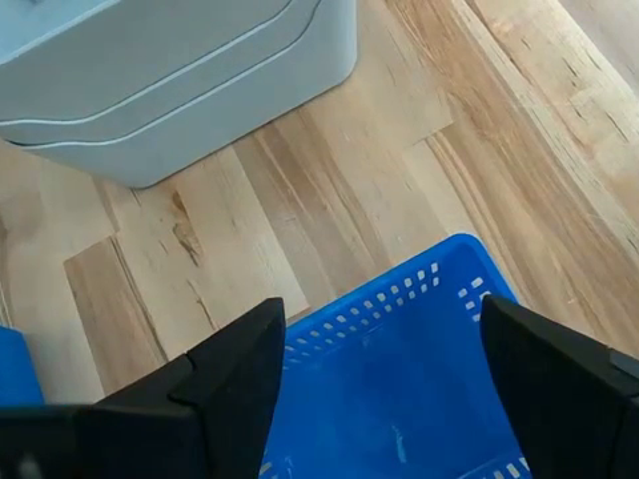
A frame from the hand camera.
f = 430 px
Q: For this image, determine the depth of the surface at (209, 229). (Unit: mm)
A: ~273 mm
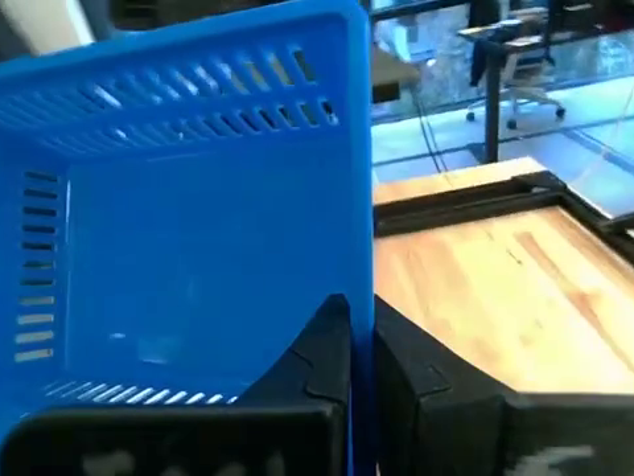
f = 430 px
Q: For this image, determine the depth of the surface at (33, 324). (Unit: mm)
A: ~193 mm
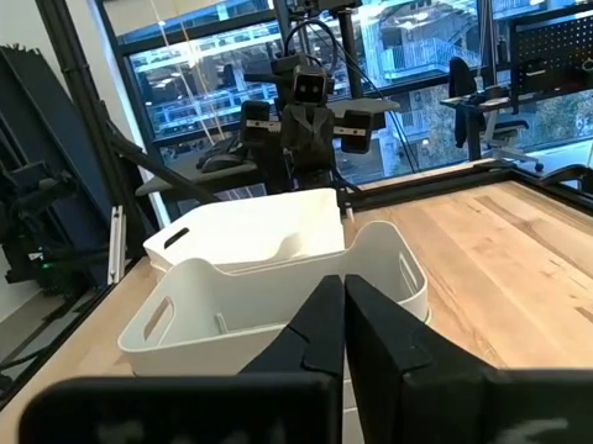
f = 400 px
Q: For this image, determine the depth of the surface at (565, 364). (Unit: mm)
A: ~312 mm
